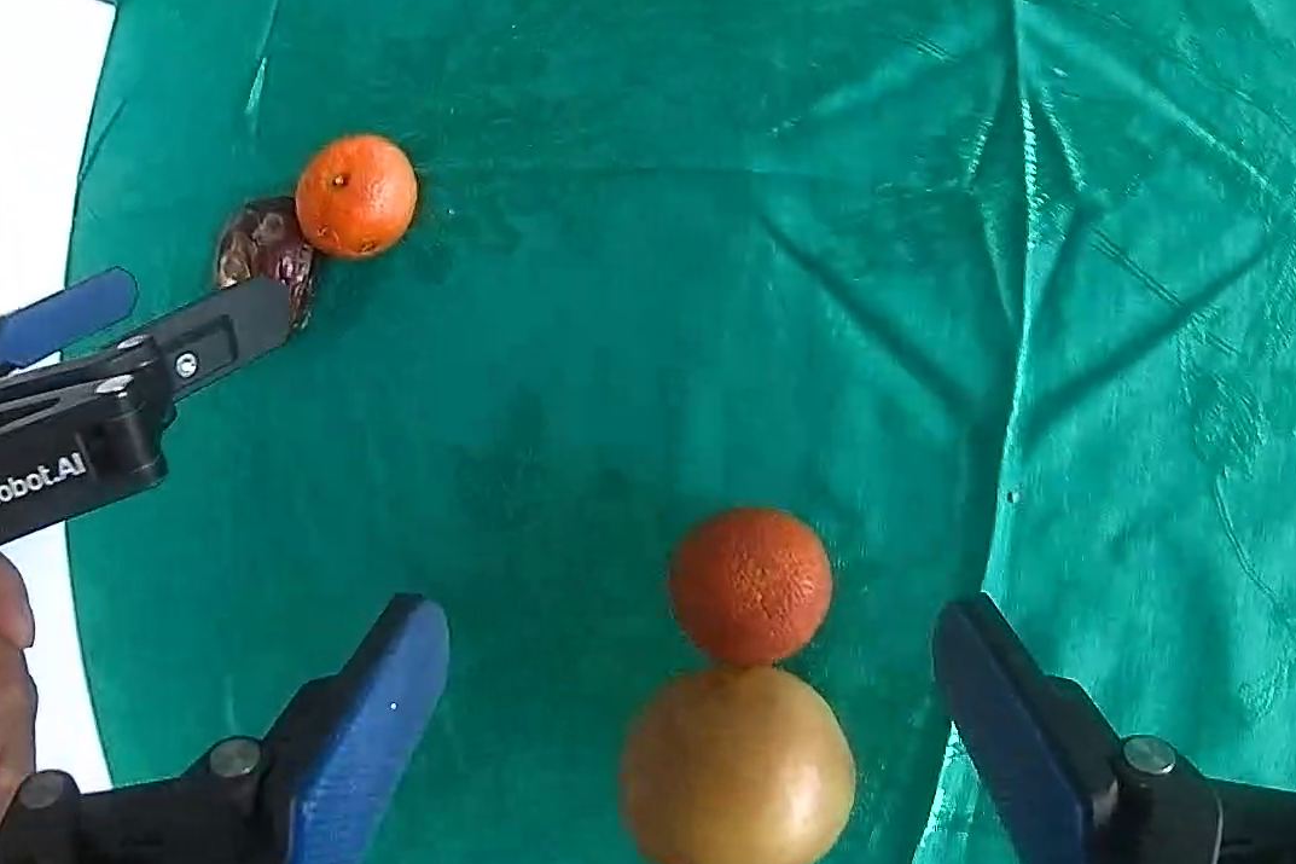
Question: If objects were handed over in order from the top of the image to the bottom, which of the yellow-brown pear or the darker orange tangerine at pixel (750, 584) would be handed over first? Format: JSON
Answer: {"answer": "the darker orange tangerine"}

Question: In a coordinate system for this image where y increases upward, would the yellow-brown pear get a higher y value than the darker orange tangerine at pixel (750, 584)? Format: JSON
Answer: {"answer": "no"}

